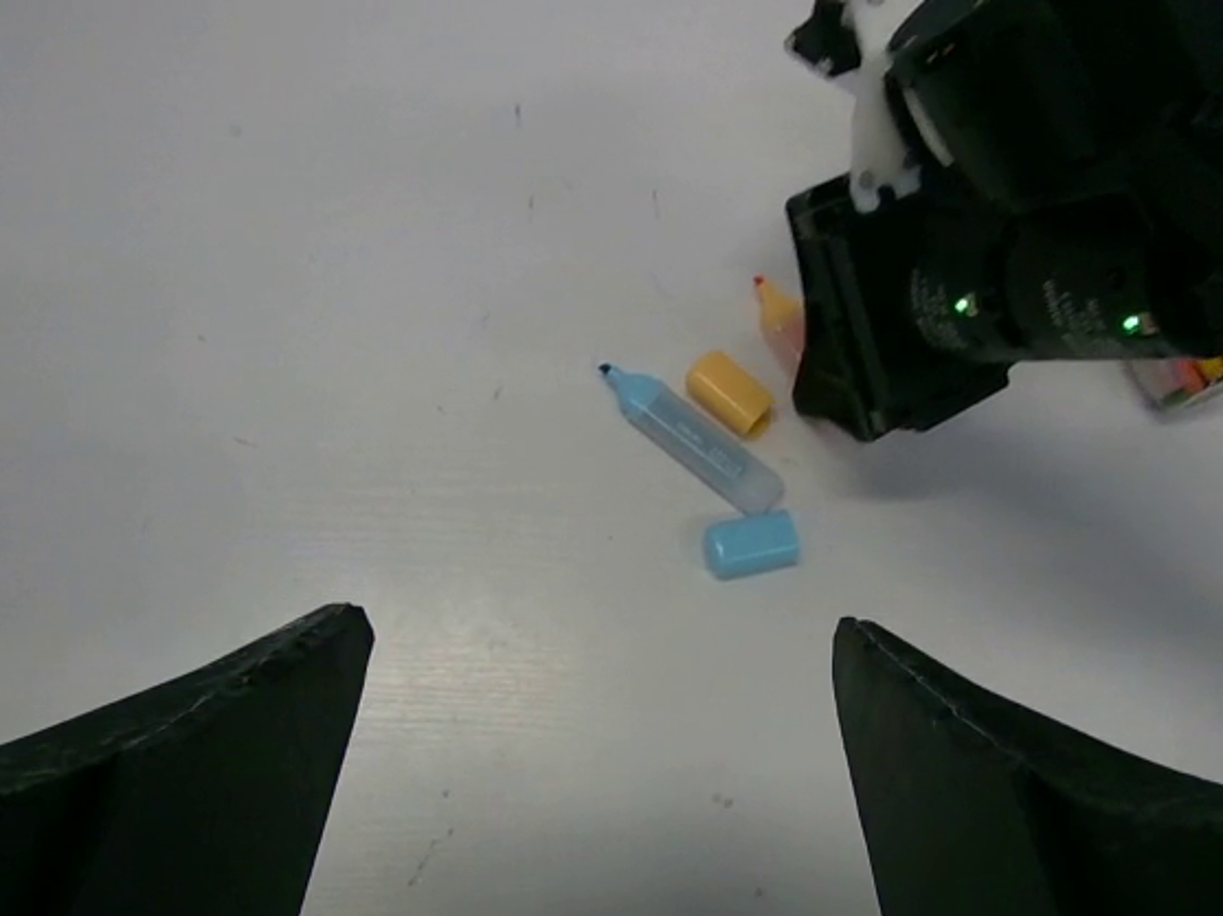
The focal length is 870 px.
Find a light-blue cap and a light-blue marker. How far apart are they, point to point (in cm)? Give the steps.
Light-blue cap: pixel (745, 548), depth ≈ 38.4 cm
Light-blue marker: pixel (653, 407), depth ≈ 40.1 cm
Gap across the image ≈ 7.7 cm
Depth gap = 40.1 − 38.4 = 1.7 cm
Distance = √(gap across the image² + depth gap²) = √(7.7² + 1.7²) = 7.9 cm
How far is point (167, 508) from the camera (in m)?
0.380
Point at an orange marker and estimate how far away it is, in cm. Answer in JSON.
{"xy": [784, 313], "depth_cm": 42.8}
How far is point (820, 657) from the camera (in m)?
0.392
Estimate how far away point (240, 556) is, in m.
0.378
